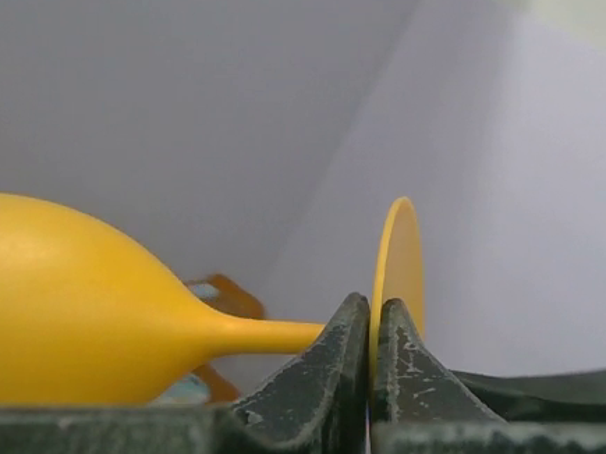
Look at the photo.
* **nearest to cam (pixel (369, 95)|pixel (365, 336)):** pixel (365, 336)
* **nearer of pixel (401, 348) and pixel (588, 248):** pixel (401, 348)
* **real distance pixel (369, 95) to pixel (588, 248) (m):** 0.435
